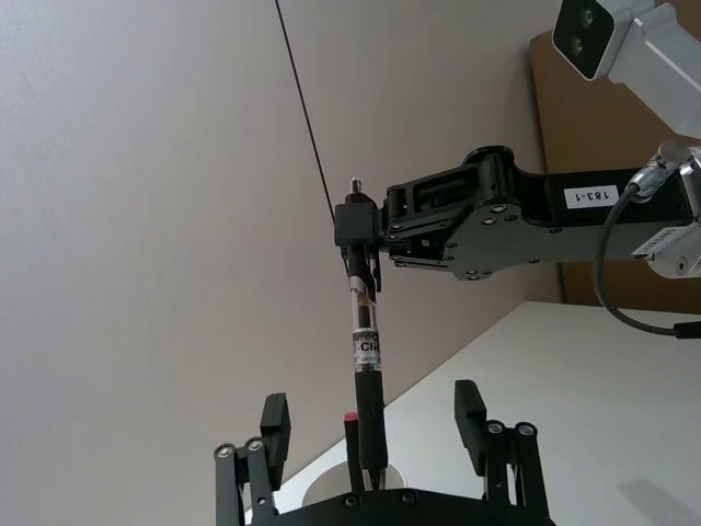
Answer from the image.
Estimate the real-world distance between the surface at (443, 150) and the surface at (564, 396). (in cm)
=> Around 41.2 centimetres
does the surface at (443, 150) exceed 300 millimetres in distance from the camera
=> Yes
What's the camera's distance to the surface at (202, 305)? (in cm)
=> Around 46.3 centimetres
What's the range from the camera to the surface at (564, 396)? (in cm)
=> Around 56.0 centimetres
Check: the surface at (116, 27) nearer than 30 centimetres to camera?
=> No
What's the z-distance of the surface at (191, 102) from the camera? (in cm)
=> Around 45.9 centimetres
